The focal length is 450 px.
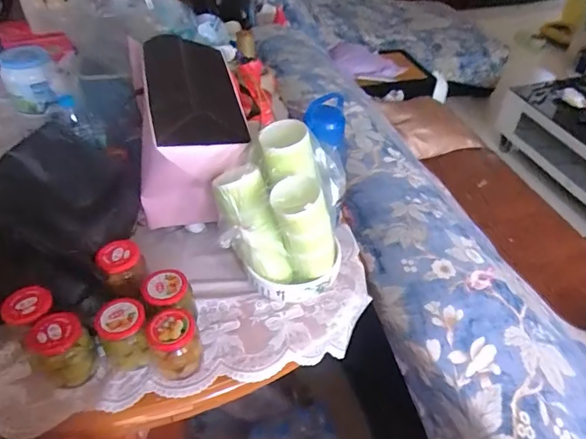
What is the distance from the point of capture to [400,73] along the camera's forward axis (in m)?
2.25

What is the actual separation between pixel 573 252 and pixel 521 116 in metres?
1.10

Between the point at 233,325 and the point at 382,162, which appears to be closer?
the point at 233,325

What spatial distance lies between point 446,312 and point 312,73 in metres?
0.90

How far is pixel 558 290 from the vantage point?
1.48 meters

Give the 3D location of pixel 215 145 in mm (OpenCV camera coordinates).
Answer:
(-136, -131, 804)

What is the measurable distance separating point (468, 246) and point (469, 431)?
0.37m

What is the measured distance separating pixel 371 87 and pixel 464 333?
1.59 meters

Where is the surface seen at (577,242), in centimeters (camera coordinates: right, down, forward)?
(104.5, 8.5, 159.9)

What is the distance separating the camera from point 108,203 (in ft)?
3.16

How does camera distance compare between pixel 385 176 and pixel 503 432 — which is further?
pixel 385 176

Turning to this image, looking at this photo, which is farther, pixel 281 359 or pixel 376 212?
pixel 376 212

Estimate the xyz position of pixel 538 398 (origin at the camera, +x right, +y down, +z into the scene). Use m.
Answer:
(0.430, 0.314, 0.764)

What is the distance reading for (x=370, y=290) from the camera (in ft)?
3.17

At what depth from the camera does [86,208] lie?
95.9 cm

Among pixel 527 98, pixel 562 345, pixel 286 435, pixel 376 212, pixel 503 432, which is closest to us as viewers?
pixel 503 432

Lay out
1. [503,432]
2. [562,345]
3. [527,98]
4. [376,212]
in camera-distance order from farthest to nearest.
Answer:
[527,98], [376,212], [562,345], [503,432]

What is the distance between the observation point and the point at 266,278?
0.84 meters

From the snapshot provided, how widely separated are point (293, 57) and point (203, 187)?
90.9 cm

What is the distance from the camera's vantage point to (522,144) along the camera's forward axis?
2421 millimetres

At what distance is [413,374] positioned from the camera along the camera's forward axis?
91.7 cm

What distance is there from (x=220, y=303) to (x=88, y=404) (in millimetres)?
267

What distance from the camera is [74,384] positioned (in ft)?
2.51
